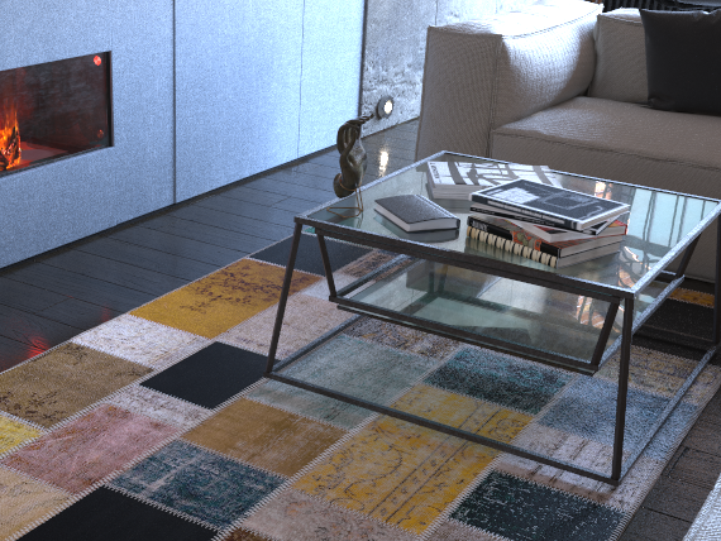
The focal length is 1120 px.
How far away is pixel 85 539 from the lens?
1955 mm

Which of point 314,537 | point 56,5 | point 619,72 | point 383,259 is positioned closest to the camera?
point 314,537

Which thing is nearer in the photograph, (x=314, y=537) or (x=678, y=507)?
(x=314, y=537)

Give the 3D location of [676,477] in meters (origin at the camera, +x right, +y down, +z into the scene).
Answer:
(0.65, 0.43, 2.33)

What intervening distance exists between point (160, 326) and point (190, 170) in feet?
3.75

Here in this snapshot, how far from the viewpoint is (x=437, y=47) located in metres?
3.65

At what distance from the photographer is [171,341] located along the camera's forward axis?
278cm

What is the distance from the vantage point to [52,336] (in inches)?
110

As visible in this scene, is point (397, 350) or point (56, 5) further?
point (56, 5)

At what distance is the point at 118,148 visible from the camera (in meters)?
3.54

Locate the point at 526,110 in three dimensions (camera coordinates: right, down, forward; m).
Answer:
(0.54, -0.52, 3.73)

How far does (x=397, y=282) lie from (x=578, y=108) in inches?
55.3

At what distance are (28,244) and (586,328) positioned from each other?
1660 mm

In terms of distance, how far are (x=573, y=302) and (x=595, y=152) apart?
3.11ft

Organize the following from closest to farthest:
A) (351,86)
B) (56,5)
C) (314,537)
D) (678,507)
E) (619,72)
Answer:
(314,537) < (678,507) < (56,5) < (619,72) < (351,86)

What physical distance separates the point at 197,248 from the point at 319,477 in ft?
4.67

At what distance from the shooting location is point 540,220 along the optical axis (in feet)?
7.53

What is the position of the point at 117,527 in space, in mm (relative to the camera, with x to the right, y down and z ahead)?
(-443, 468, 1996)

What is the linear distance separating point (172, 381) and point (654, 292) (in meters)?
1.18

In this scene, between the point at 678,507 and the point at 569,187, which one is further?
the point at 569,187

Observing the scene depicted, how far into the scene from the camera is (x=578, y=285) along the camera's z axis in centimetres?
220

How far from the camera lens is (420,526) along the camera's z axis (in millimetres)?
2070

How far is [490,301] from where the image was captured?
266 cm
